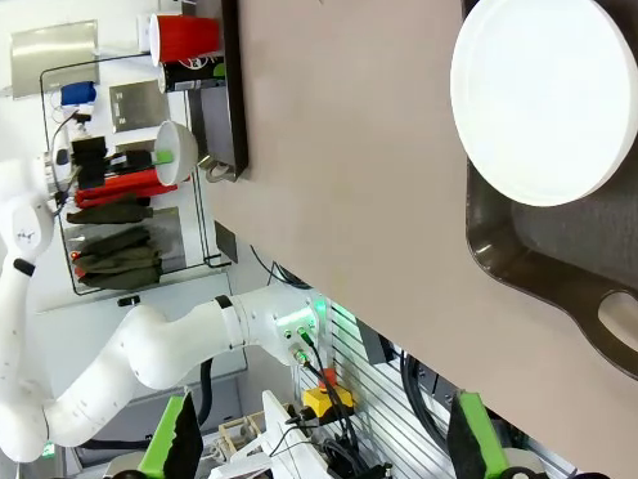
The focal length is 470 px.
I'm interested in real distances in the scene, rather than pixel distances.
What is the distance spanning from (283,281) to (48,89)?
10.168 feet

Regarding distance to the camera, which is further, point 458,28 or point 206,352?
point 206,352

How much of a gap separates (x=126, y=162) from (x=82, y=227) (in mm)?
3277

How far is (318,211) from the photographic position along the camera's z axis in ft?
1.85

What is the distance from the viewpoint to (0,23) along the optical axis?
2.69m

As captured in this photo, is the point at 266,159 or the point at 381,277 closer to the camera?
the point at 381,277

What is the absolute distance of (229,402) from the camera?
14.753ft

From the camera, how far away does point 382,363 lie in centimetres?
78.2

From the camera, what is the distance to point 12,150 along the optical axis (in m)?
3.01

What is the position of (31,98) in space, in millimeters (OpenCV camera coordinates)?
(-2173, -1115, 2979)

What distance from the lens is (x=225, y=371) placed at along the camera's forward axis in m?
4.41

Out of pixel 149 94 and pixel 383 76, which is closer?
pixel 383 76

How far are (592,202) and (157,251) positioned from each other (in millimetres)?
4072

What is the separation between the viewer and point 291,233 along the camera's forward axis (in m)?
0.65

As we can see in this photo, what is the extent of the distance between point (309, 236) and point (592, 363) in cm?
40.4

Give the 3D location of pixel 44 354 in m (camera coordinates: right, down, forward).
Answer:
(-2.469, 0.994, 3.592)

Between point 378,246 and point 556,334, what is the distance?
0.21 m

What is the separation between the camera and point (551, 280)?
262 millimetres

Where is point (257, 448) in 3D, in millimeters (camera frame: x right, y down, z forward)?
(-184, 626, 1297)

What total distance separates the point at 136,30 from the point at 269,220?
3.27 metres

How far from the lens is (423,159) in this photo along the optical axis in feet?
1.23

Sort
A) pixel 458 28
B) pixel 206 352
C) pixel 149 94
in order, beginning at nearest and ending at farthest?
pixel 458 28 → pixel 206 352 → pixel 149 94

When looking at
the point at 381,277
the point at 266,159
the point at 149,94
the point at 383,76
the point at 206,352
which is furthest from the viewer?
the point at 149,94
